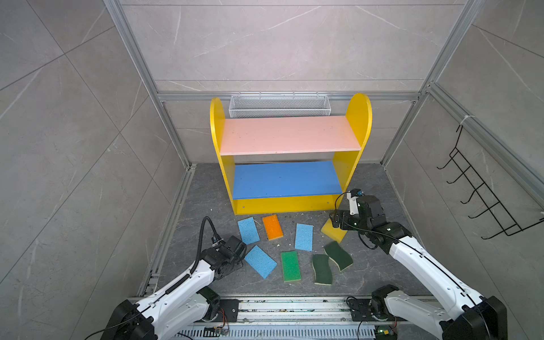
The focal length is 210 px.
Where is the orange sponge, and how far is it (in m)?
(274, 230), 0.944 m
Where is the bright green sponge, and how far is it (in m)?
(291, 270), 0.827 m
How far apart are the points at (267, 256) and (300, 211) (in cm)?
27.8
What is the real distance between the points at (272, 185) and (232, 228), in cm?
27.8
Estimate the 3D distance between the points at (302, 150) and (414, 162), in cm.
66.2
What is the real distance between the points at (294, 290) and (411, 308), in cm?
38.9
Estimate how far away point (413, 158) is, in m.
1.027
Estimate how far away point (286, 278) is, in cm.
80.3
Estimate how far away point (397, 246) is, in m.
0.525
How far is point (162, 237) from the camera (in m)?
0.993
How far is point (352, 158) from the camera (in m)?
0.759
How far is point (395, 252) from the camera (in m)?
0.533
